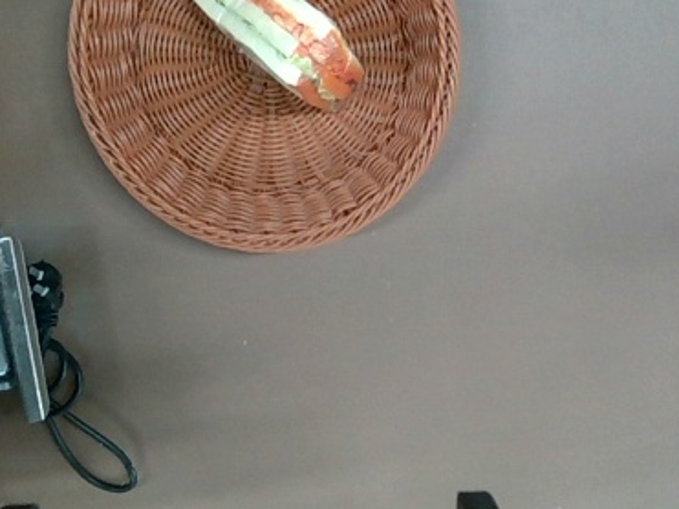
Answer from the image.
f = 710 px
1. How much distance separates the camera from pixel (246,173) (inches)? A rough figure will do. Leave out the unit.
23
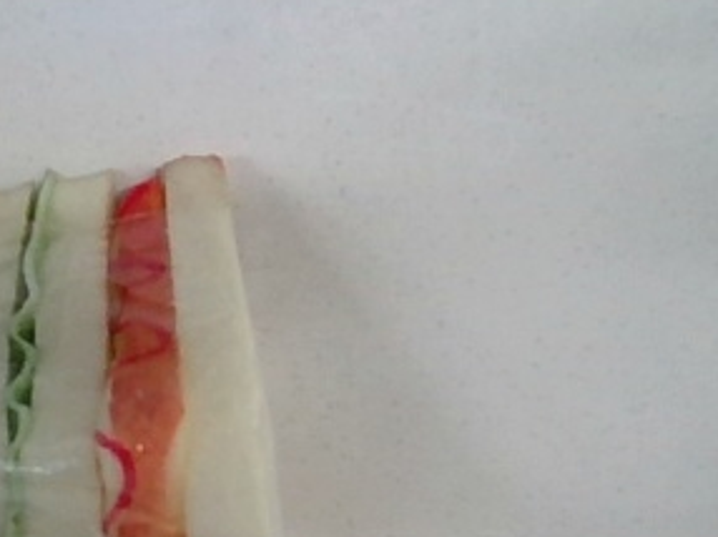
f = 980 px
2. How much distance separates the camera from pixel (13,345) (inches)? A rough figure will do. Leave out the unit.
6
